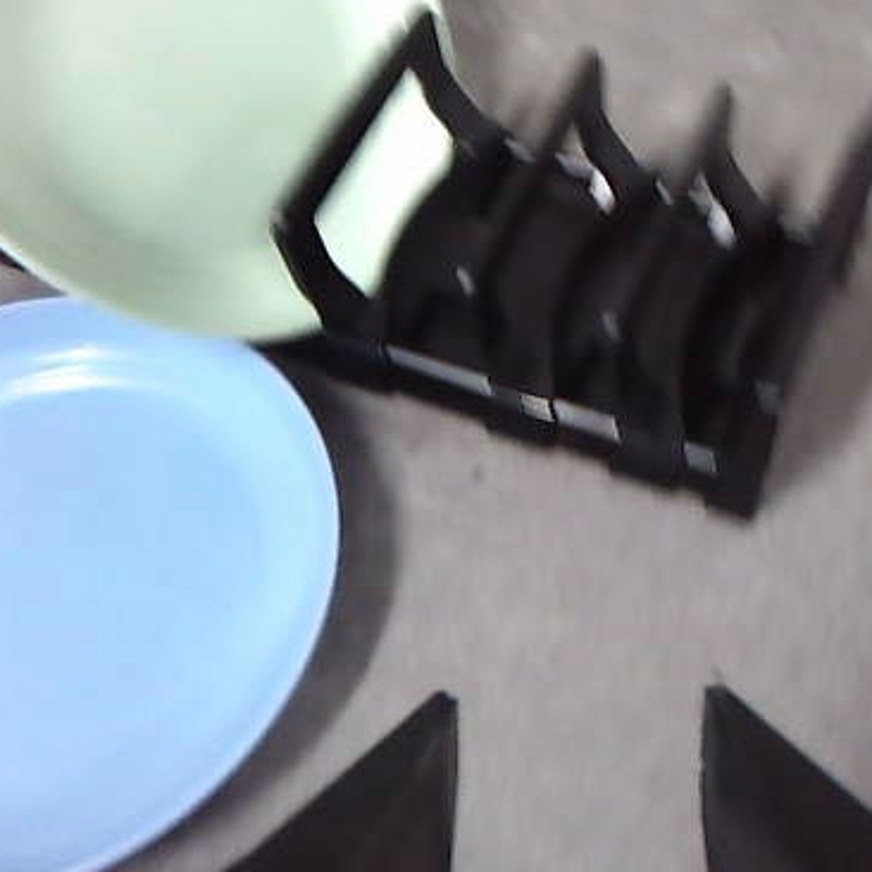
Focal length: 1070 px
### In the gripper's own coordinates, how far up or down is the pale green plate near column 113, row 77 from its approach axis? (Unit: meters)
Up: 0.064 m.

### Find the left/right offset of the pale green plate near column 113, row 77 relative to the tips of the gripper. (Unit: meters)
Left: 0.148 m.

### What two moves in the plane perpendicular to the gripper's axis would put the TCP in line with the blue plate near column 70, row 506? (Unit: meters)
Left: 0.167 m and down: 0.069 m.

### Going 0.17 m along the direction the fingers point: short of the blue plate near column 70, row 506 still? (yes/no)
Yes.

